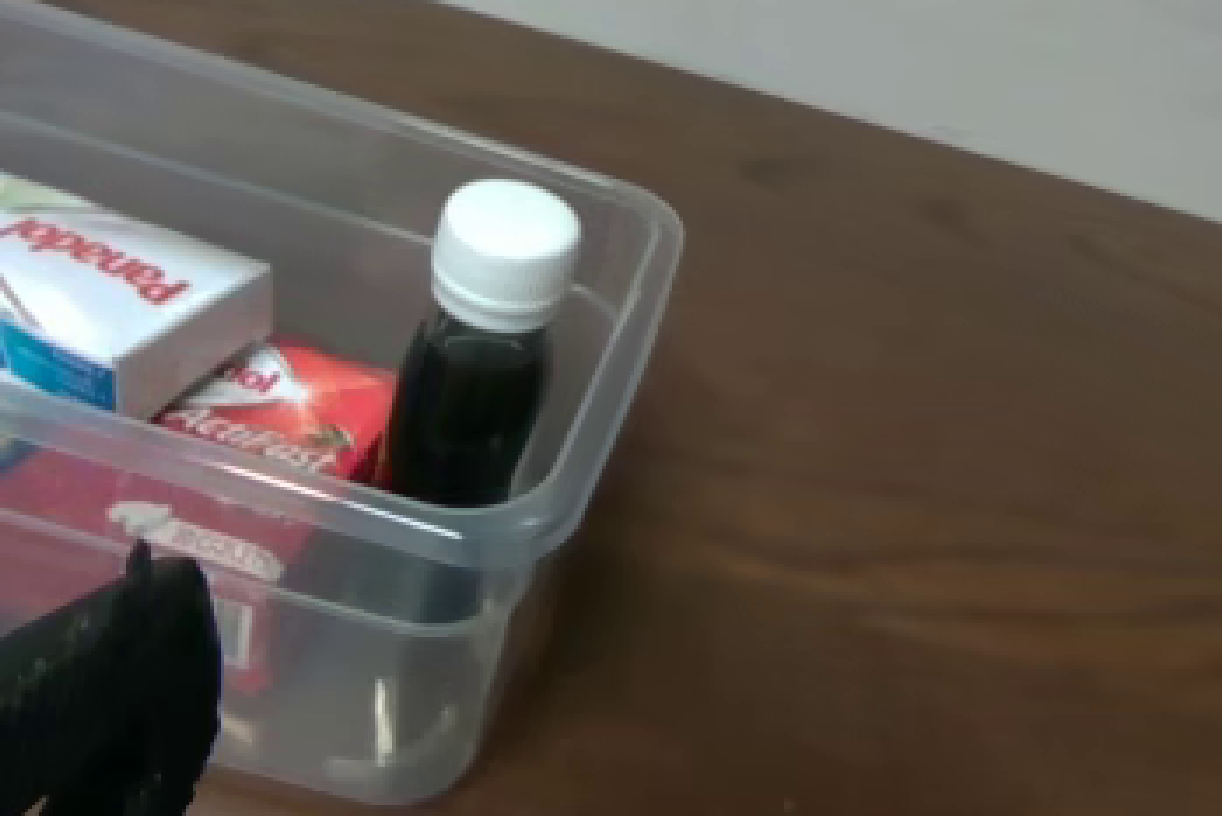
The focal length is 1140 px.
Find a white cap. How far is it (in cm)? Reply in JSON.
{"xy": [509, 236], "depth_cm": 23.5}
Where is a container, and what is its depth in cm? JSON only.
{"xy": [197, 141], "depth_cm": 29.9}
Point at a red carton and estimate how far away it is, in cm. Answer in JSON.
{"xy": [288, 404], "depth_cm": 28.0}
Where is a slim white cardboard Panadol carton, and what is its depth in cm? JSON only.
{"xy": [40, 288], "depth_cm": 25.4}
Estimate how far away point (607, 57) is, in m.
0.598
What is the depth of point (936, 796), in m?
0.284
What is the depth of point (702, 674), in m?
0.296
